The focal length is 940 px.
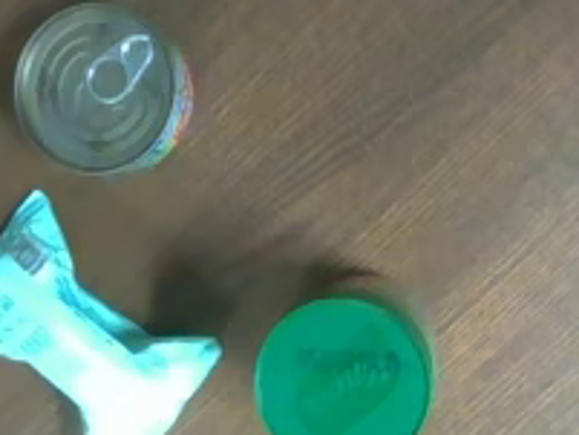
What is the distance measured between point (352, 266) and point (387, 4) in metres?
0.120

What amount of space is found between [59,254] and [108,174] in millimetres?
45

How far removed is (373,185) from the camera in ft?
1.399

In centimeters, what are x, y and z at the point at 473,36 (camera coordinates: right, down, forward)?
(8.2, -8.1, 41.6)

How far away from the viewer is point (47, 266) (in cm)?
42.2

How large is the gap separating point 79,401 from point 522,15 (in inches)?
10.14

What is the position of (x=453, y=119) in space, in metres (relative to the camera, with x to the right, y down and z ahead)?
(0.073, -0.044, 0.419)

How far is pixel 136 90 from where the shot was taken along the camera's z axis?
1.346 ft

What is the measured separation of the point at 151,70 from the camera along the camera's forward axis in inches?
16.08

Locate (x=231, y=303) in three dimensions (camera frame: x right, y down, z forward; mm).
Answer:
(-27, 40, 440)

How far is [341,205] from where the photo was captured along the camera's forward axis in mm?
429

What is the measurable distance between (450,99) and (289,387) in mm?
152

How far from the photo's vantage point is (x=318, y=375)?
35.0 centimetres

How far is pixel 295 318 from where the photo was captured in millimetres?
351

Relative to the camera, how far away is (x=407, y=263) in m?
0.425

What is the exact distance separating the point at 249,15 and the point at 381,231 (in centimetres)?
11.7

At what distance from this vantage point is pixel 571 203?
412mm

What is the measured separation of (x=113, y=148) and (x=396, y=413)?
6.69 inches
